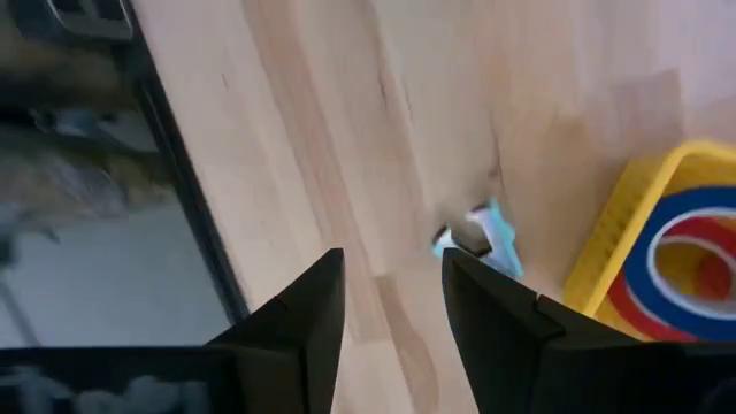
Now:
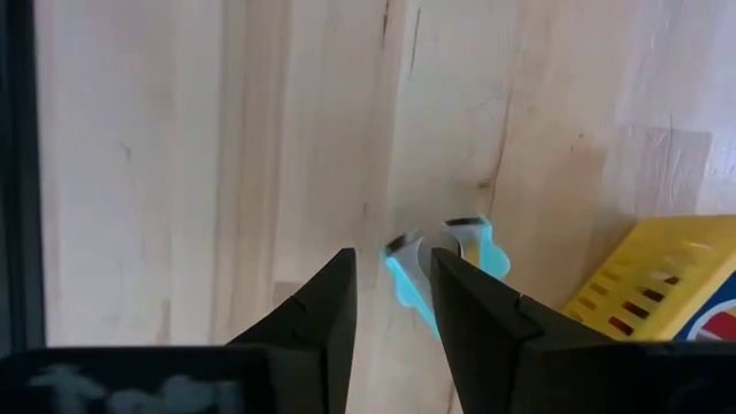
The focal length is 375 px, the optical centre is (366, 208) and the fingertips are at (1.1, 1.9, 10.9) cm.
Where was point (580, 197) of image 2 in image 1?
[572, 158]
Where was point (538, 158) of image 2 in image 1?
[528, 141]
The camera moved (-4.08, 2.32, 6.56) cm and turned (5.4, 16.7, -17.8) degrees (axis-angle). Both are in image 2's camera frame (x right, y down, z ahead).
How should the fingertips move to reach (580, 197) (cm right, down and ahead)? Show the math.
Same point in image 1: (572, 158)
Lens distortion: small
Without the rotation = (572, 158) rotated by (-5.4, -16.7, 17.8) degrees = (447, 239)
Shift in x = 447 − 580 = -133 px
Pixels from centre = 447 − 366 = 81 px
Depth = (focal length × move right − pixels from centre × move ahead) / shift = (375 × (-4.08) − 81 × 6.56) / (-133) = (-1530 − 531.36) / (-133) = -2061.36 / (-133) = 15.5 cm
Right of the camera = (x − centre x) × depth / focal length = (580 − 366) × 15.5 / 375 = 8.8 cm
Down from the camera = (y − centre y) × depth / focal length = (197 − 208) × 15.5 / 375 = -0.5 cm
Offset = (right, down, depth) − fingertips = (8.8, -0.5, 15.5) − (1.1, 1.9, 10.9) = (7.7, -2.4, 4.6) cm
Between the fingers? no
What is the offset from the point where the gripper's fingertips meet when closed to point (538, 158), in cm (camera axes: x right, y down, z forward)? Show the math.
Same point in image 1: (528, 141)
Lens distortion: small
Without the rotation = (528, 141) rotated by (-5.4, -16.7, 17.8) degrees = (417, 213)
Shift in x = 417 − 538 = -121 px
Pixels from centre = 417 − 366 = 51 px
Depth = (focal length × move right − pixels from centre × move ahead) / shift = (375 × (-4.08) − 51 × 6.56) / (-121) = (-1530 − 334.56) / (-121) = -1864.56 / (-121) = 15.4 cm
Right of the camera = (x − centre x) × depth / focal length = (538 − 366) × 15.4 / 375 = 7.1 cm
Down from the camera = (y − centre y) × depth / focal length = (158 − 208) × 15.4 / 375 = -2.1 cm
Offset = (right, down, depth) − fingertips = (7.1, -2.1, 15.4) − (1.1, 1.9, 10.9) = (6.0, -4.0, 4.5) cm
Between the fingers? no
